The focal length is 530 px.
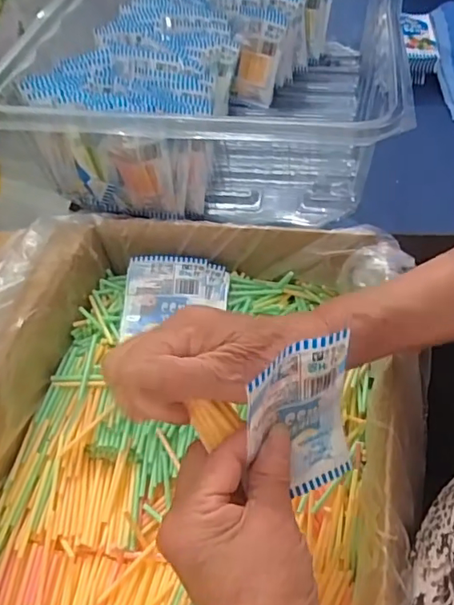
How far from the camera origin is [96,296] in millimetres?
493

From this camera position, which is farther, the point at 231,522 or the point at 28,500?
the point at 28,500

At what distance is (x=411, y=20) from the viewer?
2.155 feet

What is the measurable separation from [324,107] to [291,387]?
18.04 inches

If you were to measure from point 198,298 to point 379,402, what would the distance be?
0.185 metres

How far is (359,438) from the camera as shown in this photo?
0.383 metres

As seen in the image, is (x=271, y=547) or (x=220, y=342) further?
(x=220, y=342)

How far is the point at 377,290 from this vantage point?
0.312m

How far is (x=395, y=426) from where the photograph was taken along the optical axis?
325 mm

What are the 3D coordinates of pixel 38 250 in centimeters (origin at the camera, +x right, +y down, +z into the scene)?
(-14.8, -4.2, 44.3)

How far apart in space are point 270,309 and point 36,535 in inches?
9.67

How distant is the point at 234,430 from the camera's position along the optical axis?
287 mm

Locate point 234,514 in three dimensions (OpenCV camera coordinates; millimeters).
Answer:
(5, 101, 254)

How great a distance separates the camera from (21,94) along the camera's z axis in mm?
472

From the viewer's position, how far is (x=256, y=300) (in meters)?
0.470

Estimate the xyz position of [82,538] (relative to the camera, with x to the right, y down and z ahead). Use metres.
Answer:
(-0.100, 0.169, 0.391)

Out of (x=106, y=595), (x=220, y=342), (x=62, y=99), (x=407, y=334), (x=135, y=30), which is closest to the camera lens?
(x=220, y=342)

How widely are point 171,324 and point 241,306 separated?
19.3 centimetres

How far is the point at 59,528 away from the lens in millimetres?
395

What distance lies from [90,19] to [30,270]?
0.323 meters

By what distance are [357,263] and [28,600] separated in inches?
13.26

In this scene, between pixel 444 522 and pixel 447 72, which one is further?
pixel 447 72

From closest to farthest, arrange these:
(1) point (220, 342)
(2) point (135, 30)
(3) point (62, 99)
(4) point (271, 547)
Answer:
(4) point (271, 547) < (1) point (220, 342) < (3) point (62, 99) < (2) point (135, 30)
